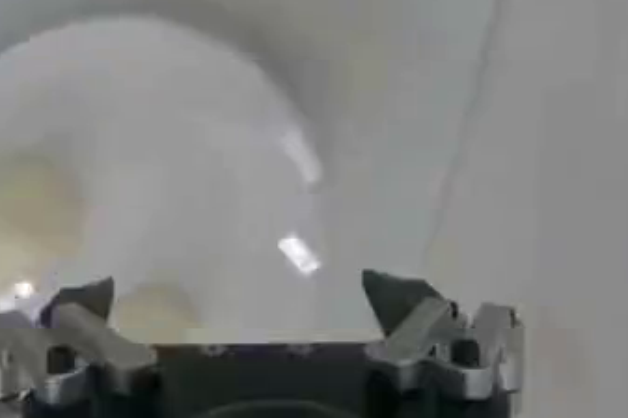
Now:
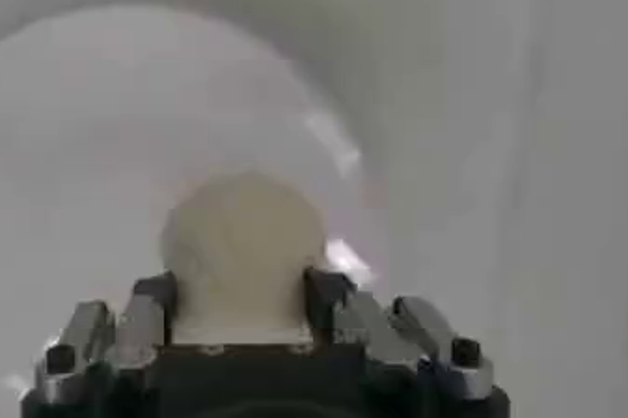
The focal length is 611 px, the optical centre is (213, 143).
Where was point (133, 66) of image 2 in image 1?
[137, 77]
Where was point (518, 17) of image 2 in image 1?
[466, 53]
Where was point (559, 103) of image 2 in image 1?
[493, 129]
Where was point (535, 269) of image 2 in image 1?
[457, 267]
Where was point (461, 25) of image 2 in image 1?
[416, 57]
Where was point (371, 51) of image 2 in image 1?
[338, 75]
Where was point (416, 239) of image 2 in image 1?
[360, 236]
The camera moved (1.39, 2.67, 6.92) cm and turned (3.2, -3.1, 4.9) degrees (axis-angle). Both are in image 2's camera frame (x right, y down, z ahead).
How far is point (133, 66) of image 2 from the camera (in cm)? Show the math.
Same point in image 1: (137, 77)
Lens distortion: small
Corrected for the turn = (137, 77) rotated by (-3.2, 3.1, -4.9) degrees = (167, 117)
Shift in y = 117 − 66 = 51 px
Pixels from centre = 117 − 143 = -26 px
Depth = (focal length × move down − pixels from centre × move ahead) / shift = (611 × 2.67 − (-26) × 6.92) / 51 = (1631.37 − (-179.92)) / 51 = 1811.29 / 51 = 35.5 cm
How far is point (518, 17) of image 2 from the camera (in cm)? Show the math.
Same point in image 1: (466, 53)
Lens distortion: small
Corrected for the turn = (466, 53) rotated by (-3.2, 3.1, -4.9) degrees = (496, 63)
Shift in y = 63 − 17 = 46 px
Pixels from centre = 63 − 143 = -80 px
Depth = (focal length × move down − pixels from centre × move ahead) / shift = (611 × 2.67 − (-80) × 6.92) / 46 = (1631.37 − (-553.6)) / 46 = 2184.97 / 46 = 47.5 cm
